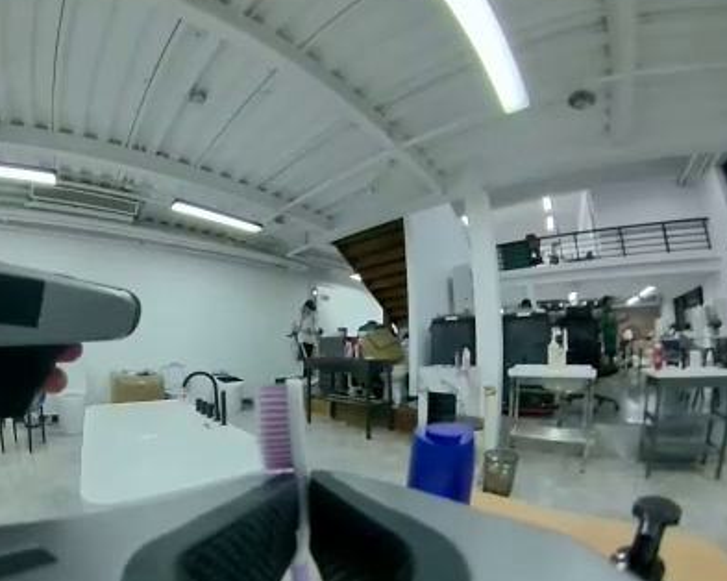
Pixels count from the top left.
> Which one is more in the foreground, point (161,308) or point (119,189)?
point (119,189)
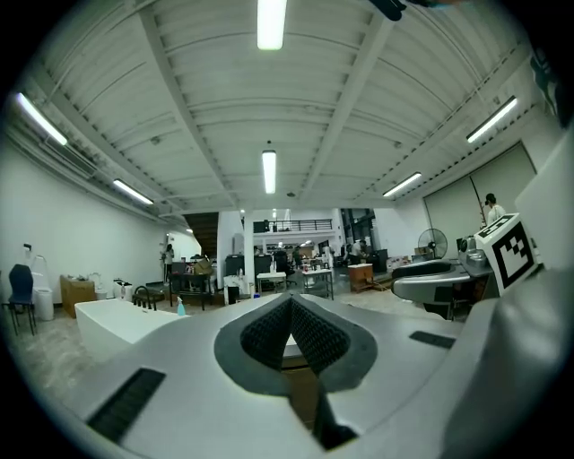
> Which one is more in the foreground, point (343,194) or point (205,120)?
point (205,120)
